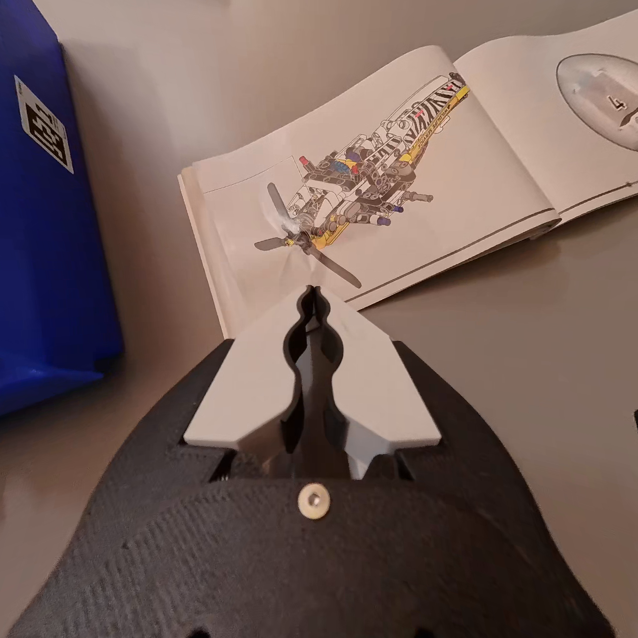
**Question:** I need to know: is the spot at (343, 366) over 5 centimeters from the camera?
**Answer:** yes

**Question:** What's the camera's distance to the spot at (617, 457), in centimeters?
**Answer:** 13.1 centimeters

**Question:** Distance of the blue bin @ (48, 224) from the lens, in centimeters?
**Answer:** 12.5 centimeters

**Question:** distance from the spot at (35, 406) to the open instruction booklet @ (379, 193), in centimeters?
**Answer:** 22.8 centimeters

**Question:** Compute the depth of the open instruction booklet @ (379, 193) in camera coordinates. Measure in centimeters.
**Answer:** 15.9 centimeters

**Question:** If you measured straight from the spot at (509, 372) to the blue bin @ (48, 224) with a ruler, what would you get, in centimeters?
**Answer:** 24.0 centimeters

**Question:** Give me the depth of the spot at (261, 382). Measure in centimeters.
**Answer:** 8.0 centimeters

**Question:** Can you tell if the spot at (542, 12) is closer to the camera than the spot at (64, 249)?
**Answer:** no

